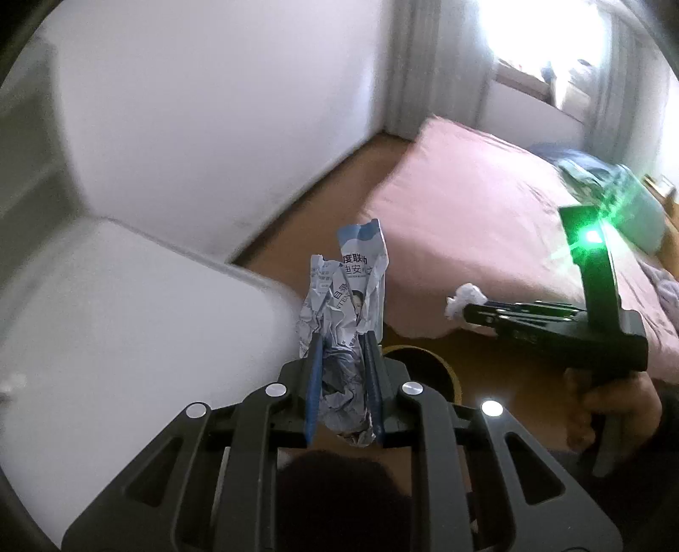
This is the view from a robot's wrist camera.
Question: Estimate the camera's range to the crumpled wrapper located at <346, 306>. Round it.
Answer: It's 13 cm away.

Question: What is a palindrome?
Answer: A palindrome is a word or phrase that reads the same forwards and backwards.

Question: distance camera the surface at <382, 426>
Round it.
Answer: 7 cm or so.

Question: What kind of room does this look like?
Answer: A bedroom

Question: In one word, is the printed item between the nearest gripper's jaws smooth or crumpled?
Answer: Crumpled

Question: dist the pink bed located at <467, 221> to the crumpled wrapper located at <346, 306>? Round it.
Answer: Close to 76 cm.

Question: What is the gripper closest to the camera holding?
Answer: A crumpled printed wrapper

